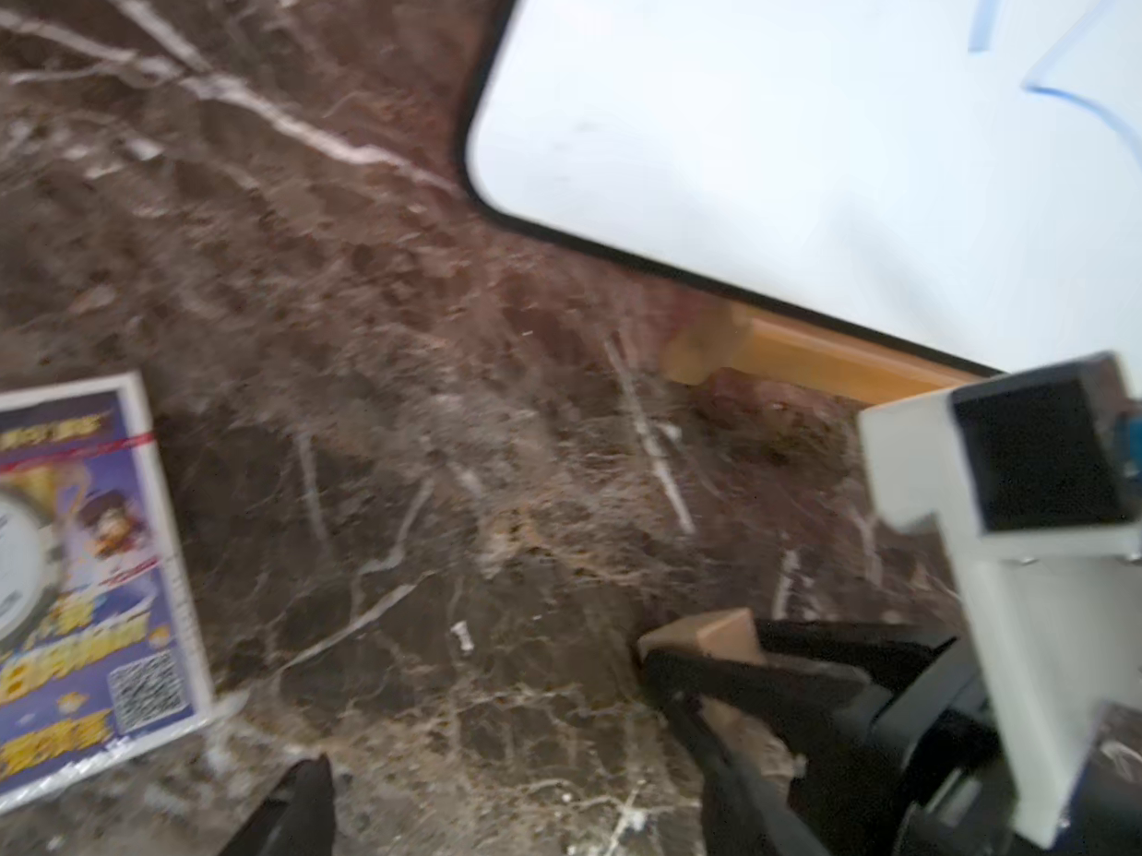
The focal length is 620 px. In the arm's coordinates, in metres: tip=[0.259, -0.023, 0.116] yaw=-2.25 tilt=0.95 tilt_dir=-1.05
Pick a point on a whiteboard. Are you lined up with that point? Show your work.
Whiteboard: pixel (1032, 131)
Going straight down, the gripper lands at: (351, 746)
Error right in the picture ≈ 0.176 m
Error up in the picture ≈ 0.173 m
Picture right, in the arm's axes = (cos(yaw), sin(yaw)) = (cos(-2.25), sin(-2.25)) = (-0.628, -0.778)
Picture up, in the arm's axes = (-sin(yaw), cos(yaw)) = (0.778, -0.628)
Move = error right × picture right + error up × picture up = 0.176 × (-0.628, -0.778) + 0.173 × (0.778, -0.628) = (0.024, -0.246) m
New position = tip + move = (0.259, -0.023) + (0.024, -0.246) = (0.283, -0.269) m
Distance to move = √(0.024² + (-0.246)²) = 0.247 m
Lined up (within 0.02 m)? 0.247 ≥ 0.02, so no
